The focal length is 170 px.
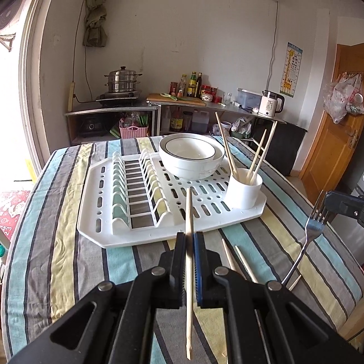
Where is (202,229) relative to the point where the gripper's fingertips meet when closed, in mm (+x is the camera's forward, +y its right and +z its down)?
(154, 30, 38)

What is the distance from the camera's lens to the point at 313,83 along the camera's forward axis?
1.37 meters

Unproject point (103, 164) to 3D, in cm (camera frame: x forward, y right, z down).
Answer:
(43.4, -21.5, -4.9)

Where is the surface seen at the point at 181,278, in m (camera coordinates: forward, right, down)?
(0.073, -0.001, 0.046)

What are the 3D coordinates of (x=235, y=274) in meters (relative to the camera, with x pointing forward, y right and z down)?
(0.071, 0.026, 0.044)

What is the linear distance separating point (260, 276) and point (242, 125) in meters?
1.66

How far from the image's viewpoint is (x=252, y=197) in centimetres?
32.1

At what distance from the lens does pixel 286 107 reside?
1.66m

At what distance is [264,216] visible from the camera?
0.34 m

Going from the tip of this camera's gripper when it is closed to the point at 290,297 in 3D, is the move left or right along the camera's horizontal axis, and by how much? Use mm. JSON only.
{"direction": "right", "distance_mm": 42}

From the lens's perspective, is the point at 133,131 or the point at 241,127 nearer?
the point at 133,131

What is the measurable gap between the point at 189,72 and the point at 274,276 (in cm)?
168.5

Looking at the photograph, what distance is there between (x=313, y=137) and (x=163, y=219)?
89.67 inches

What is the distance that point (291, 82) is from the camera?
1470mm

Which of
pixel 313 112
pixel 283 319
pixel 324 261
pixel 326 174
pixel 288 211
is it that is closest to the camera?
pixel 283 319

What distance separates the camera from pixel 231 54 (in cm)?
130.4

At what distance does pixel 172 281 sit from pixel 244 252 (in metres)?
0.23

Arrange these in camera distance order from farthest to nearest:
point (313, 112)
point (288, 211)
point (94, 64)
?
point (313, 112) > point (94, 64) > point (288, 211)

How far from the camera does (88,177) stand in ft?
1.24

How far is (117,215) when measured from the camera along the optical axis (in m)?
0.27

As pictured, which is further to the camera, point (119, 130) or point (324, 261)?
point (119, 130)

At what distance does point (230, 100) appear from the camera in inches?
61.41

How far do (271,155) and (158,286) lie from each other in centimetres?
206.5

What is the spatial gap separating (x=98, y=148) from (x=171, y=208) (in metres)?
0.36

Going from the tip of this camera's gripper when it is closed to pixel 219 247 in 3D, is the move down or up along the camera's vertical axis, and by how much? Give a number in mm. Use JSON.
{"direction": "down", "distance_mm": 67}

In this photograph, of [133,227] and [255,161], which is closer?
[133,227]

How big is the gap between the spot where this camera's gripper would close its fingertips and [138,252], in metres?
0.16
